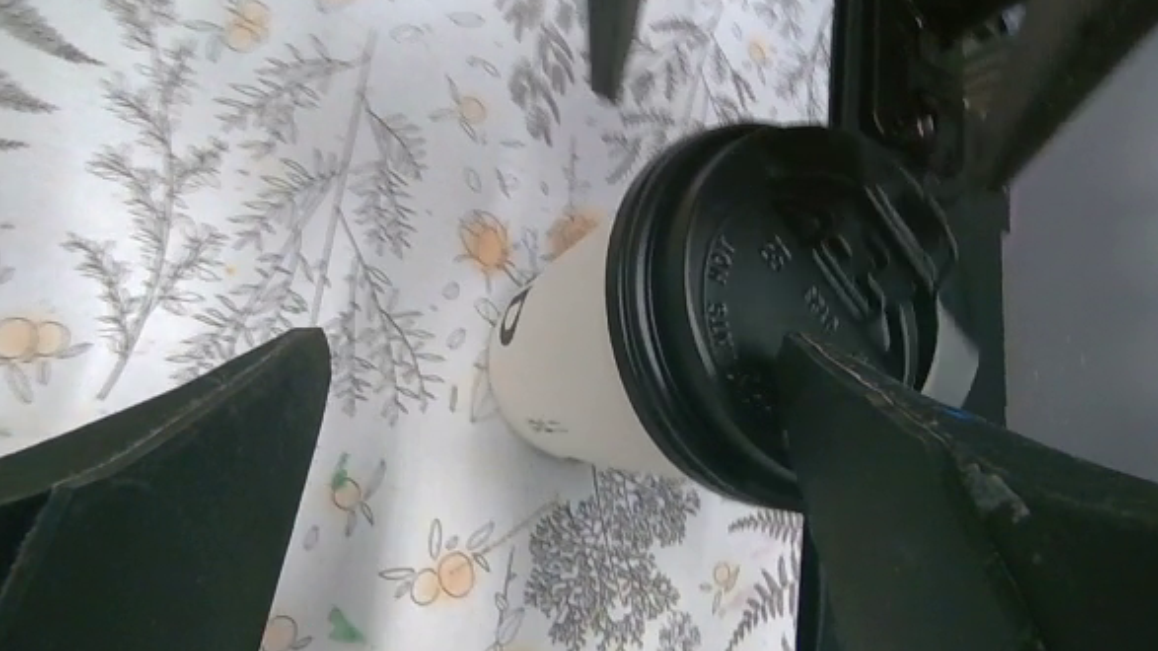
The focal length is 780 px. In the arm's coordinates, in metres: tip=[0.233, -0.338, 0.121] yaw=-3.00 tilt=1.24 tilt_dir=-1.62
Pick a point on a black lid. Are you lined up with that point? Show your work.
Black lid: pixel (762, 233)
Going straight down, the gripper lands at: (393, 404)
Error right in the image ~ 0.038 m
Error up in the image ~ 0.024 m
Image right, in the arm's axes = (cos(yaw), sin(yaw)) = (cos(-3.00), sin(-3.00)) = (-0.990, -0.141)
Image up, in the arm's axes = (-sin(yaw), cos(yaw)) = (0.141, -0.990)
Move = error right * image right + error up * image up = 0.038 * (-0.990, -0.141) + 0.024 * (0.141, -0.990) = (-0.034, -0.029) m
New position = tip + move = (0.233, -0.338) + (-0.034, -0.029) = (0.199, -0.367) m
Distance to move = sqrt((-0.034)**2 + (-0.029)**2) = 0.045 m
Lined up (within 0.02 m)? 0.045 >= 0.02, so no
